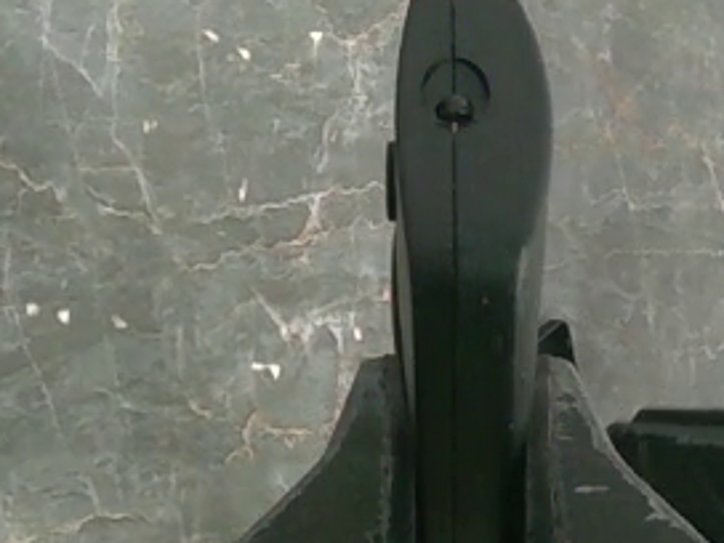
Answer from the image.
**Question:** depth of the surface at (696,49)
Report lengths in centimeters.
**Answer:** 47.7 centimeters

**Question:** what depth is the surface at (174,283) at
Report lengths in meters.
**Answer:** 0.256 meters

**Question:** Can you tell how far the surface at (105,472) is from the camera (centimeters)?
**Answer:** 24.2 centimeters

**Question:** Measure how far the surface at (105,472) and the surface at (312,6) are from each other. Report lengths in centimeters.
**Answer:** 12.5 centimeters

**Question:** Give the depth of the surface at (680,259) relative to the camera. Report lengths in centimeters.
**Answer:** 46.1 centimeters

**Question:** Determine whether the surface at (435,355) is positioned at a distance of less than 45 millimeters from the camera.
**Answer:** nope

